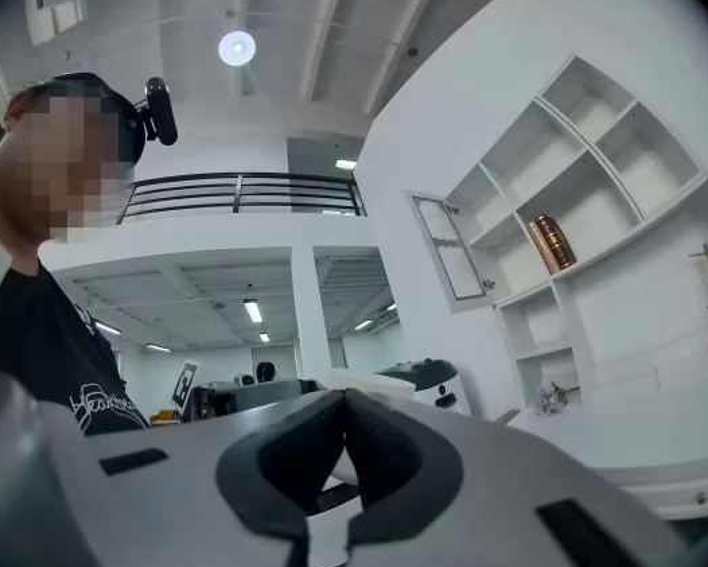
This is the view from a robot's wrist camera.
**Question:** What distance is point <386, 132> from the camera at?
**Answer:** 1.89 m

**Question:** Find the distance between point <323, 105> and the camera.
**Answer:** 3.11 m

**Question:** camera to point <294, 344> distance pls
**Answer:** 5.95 m

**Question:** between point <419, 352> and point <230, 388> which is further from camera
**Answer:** point <419, 352>

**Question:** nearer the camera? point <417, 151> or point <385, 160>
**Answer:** point <417, 151>

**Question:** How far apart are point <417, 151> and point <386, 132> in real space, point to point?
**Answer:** 0.65 m

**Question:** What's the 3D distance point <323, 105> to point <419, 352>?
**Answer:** 4.32 m

